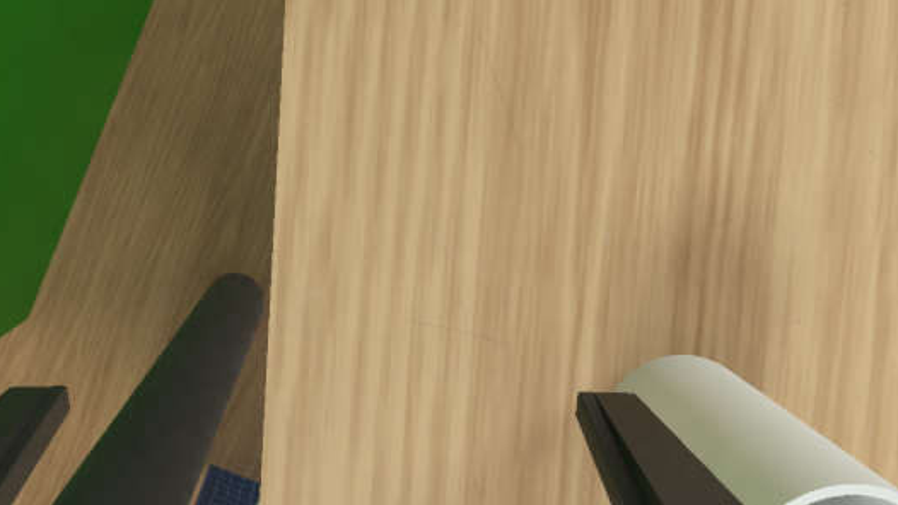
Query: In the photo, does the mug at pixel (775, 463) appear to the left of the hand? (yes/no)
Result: No.
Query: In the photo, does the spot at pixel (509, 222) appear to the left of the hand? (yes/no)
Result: No.
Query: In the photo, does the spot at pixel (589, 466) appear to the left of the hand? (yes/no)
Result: No.
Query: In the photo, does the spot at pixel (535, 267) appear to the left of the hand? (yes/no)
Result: No.
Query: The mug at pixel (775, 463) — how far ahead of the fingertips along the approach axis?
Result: Approx. 7.6 centimeters.
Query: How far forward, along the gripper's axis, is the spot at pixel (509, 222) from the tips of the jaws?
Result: That'd be 17.0 centimeters.
